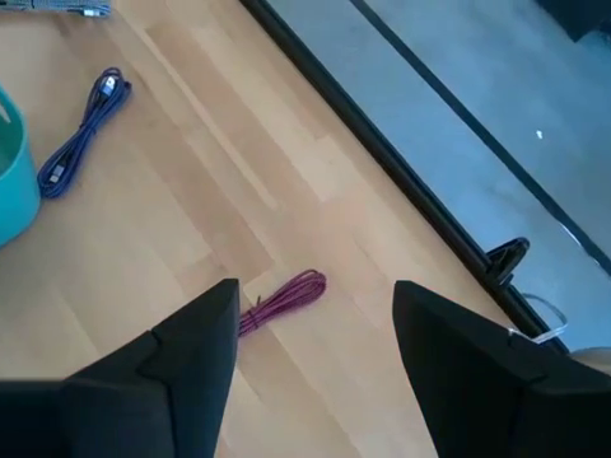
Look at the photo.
<question>How much more distant than point (451, 325) is point (517, 52) in cm?</question>
<answer>Around 202.9 cm, I think.</answer>
<question>depth check: point (553, 46) vs point (208, 234), which is farther</question>
<answer>My answer is point (553, 46).</answer>
<question>Tell me the distance between the camera and point (38, 150). [cm]</question>
<answer>Somewhere near 41.4 cm.</answer>
<question>Estimate how far from the lens point (61, 56) is. [cm]</question>
<answer>The camera is 46.2 cm from point (61, 56).</answer>
